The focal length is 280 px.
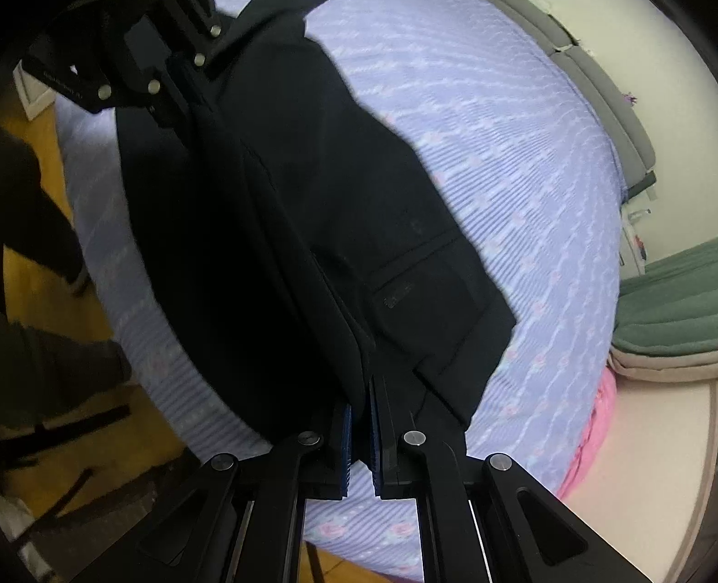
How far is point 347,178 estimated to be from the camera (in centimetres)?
22.0

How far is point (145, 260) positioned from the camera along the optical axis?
15.3cm

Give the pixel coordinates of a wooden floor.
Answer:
(32, 276)

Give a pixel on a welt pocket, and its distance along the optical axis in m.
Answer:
[416,260], 0.229 m

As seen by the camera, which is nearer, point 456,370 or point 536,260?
point 456,370

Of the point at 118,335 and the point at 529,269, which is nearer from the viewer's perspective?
the point at 118,335

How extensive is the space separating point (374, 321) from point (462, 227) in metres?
0.156

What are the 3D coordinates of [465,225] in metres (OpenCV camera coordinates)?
(0.113, -0.072, 0.282)

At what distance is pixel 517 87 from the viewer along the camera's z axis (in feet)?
1.830

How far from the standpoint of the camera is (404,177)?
0.250 m

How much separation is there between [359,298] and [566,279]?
0.372 meters

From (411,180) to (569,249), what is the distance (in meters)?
0.347

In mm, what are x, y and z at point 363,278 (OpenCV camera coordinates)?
(3, -9, 201)

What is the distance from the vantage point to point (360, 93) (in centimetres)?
28.0

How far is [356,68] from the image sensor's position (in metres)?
0.294

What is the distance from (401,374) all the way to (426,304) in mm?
61

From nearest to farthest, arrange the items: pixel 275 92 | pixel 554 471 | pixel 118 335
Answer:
pixel 118 335 < pixel 275 92 < pixel 554 471

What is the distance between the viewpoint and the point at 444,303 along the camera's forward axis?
0.230m

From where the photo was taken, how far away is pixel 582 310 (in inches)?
14.64
